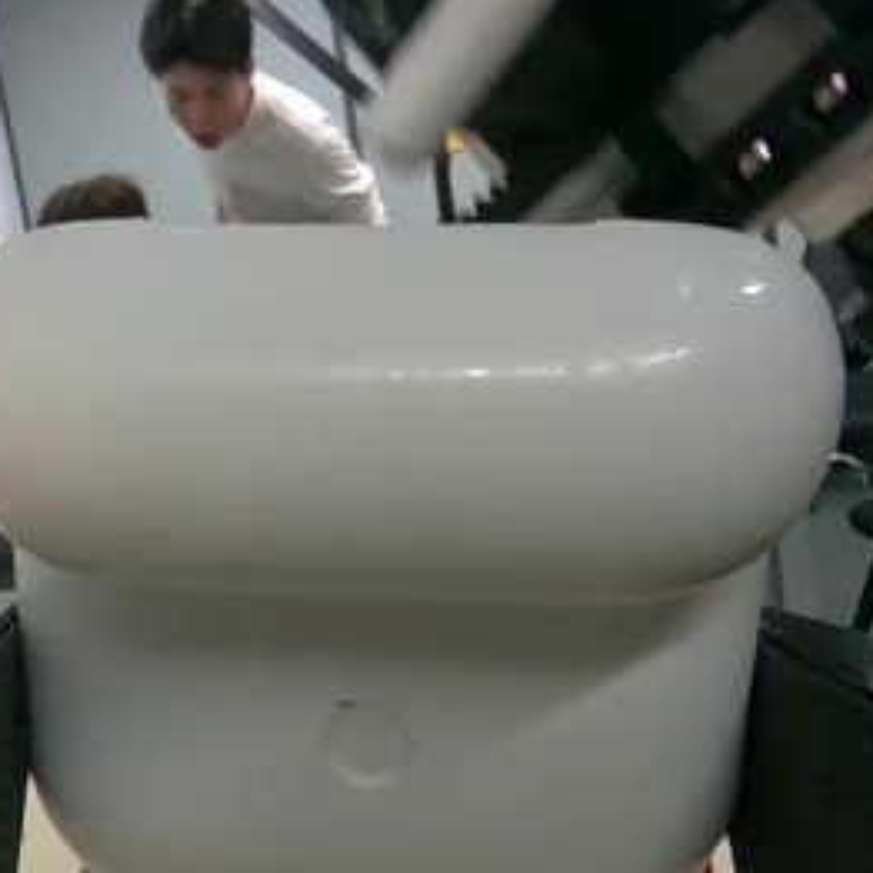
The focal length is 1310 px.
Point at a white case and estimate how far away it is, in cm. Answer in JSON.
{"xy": [384, 591], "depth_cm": 8.0}
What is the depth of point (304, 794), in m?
0.090
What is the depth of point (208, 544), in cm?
8.0
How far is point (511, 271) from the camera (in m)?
0.079
